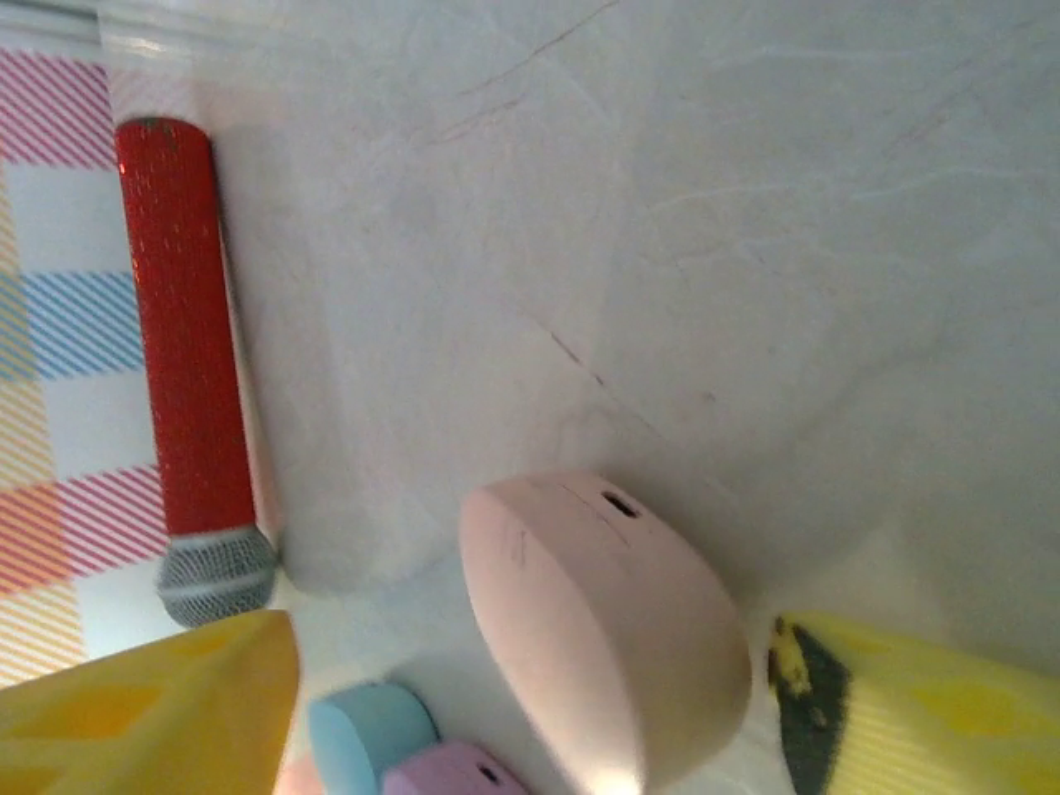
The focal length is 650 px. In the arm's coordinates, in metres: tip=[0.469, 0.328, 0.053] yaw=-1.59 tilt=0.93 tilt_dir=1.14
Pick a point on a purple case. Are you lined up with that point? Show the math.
Purple case: pixel (451, 769)
Where the gripper would land, going straight down: (561, 633)
Gap right in the picture ≈ -0.066 m
Gap up in the picture ≈ -0.071 m
Picture right, in the arm's axes = (cos(yaw), sin(yaw)) = (cos(-1.59), sin(-1.59)) = (-0.019, -1.000)
Picture up, in the arm's axes = (-sin(yaw), cos(yaw)) = (1.000, -0.019)
Move = gap right * picture right + gap up * picture up = -0.066 * (-0.019, -1.000) + (-0.071) * (1.000, -0.019) = (-0.070, 0.067) m
Target = tip + move = (0.469, 0.328) + (-0.070, 0.067) = (0.399, 0.395) m
Distance to move = sqrt((-0.070)^2 + 0.067^2) = 0.097 m
Lined up (within 0.02 m)? 0.097 >= 0.02, so no
